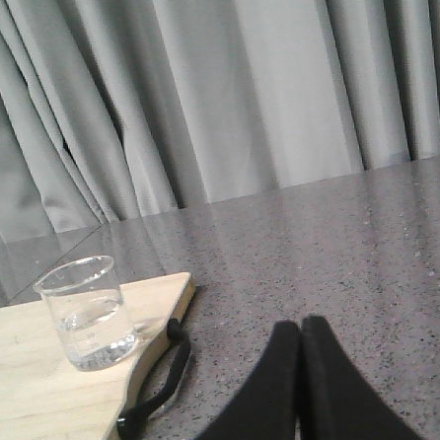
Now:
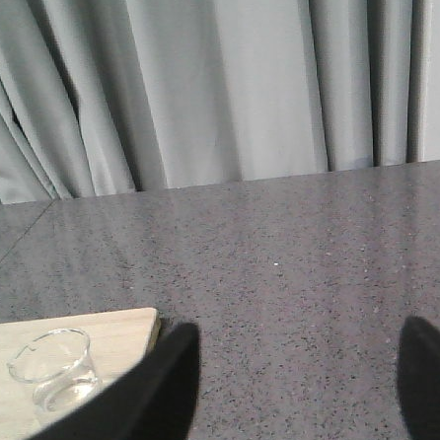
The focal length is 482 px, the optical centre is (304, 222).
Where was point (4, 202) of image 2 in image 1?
[57, 231]
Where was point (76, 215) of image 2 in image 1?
[122, 232]
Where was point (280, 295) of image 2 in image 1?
[317, 256]
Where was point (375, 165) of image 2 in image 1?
[412, 159]
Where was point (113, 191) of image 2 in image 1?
[158, 211]
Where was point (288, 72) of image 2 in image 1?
[314, 75]
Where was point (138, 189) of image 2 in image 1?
[181, 207]
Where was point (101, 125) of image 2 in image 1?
[143, 146]
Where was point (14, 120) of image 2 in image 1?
[65, 149]
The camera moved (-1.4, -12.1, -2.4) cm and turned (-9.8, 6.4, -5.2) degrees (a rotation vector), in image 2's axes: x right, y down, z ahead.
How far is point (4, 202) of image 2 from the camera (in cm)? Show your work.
Same point in image 1: (57, 231)
Lens distortion: small
Corrected for the turn = (57, 231) rotated by (9.8, -6.4, 5.2) degrees = (-16, 119)
Shift in y = 119 - 202 = -83 px
Pixels from centre = 119 - 222 = -103 px
Depth = (focal length * move down - pixels from centre * move ahead) / shift = (482 * (-12.1) - (-103) * (-2.4)) / (-83) = (-5832.2 - 247.2) / (-83) = -6079.4 / (-83) = 73.2 cm
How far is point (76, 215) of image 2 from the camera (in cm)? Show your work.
Same point in image 1: (122, 232)
Lens distortion: small
Corrected for the turn = (122, 232) rotated by (9.8, -6.4, 5.2) degrees = (58, 127)
Shift in y = 127 - 215 = -88 px
Pixels from centre = 127 - 222 = -95 px
Depth = (focal length * move down - pixels from centre * move ahead) / shift = (482 * (-12.1) - (-95) * (-2.4)) / (-88) = (-5832.2 - 228) / (-88) = -6060.2 / (-88) = 68.9 cm
